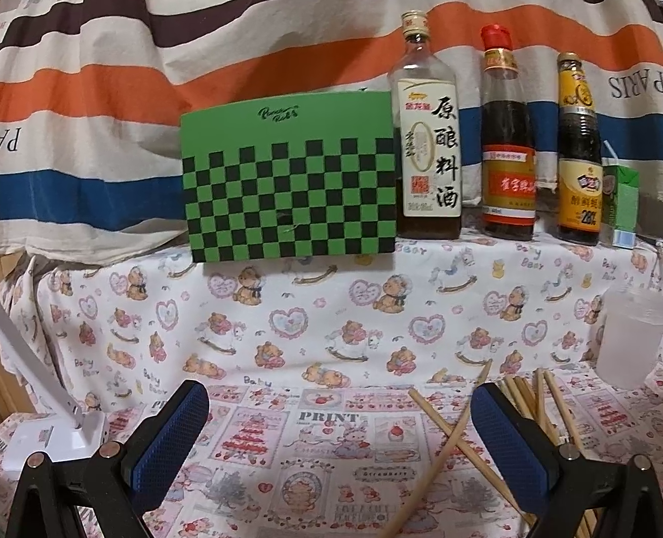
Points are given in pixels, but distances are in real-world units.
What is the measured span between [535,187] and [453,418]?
0.26 meters

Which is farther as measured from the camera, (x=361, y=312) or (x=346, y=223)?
(x=361, y=312)

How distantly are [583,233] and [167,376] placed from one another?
0.51m

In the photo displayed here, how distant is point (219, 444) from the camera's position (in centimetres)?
22.2

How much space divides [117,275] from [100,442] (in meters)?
0.18

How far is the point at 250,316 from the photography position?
11.43 inches

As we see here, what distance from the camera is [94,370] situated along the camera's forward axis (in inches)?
12.46

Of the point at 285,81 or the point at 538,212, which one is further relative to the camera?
the point at 538,212

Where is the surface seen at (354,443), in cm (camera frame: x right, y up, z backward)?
(1.8, -14.2, -22.6)

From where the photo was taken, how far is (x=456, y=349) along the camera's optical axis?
0.29 m

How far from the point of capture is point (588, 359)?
293 mm

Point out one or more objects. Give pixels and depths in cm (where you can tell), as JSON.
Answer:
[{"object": "frosted plastic cup", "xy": [630, 338]}, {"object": "green checkered box", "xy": [288, 183], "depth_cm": 23.6}, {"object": "green drink carton", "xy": [620, 204]}, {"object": "white lamp", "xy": [10, 330]}]

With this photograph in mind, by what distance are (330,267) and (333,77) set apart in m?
0.25

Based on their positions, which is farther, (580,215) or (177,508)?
(580,215)

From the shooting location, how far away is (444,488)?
0.552ft

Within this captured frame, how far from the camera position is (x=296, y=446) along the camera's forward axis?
225mm

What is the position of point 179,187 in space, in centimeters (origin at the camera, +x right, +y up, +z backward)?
(-17.1, 9.5, -31.4)

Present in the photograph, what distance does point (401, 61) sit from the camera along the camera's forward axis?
26.1 cm
